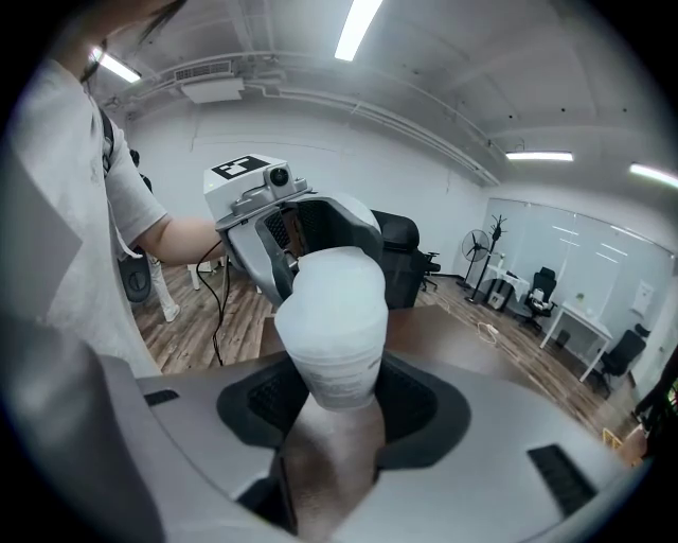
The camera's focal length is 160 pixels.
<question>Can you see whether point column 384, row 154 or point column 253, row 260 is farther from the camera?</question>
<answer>Probably point column 384, row 154.</answer>
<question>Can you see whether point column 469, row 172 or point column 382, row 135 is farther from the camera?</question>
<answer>Probably point column 469, row 172.</answer>
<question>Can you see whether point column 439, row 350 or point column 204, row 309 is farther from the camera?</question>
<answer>Probably point column 204, row 309.</answer>
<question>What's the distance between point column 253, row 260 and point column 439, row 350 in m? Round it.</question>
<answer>Approximately 0.6 m.</answer>
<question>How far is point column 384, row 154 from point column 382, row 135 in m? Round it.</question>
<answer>approx 0.4 m</answer>
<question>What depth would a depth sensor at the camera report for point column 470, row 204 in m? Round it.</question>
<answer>That's 3.1 m.</answer>
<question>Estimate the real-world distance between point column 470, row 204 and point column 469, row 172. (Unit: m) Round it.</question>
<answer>They're about 0.8 m apart.</answer>
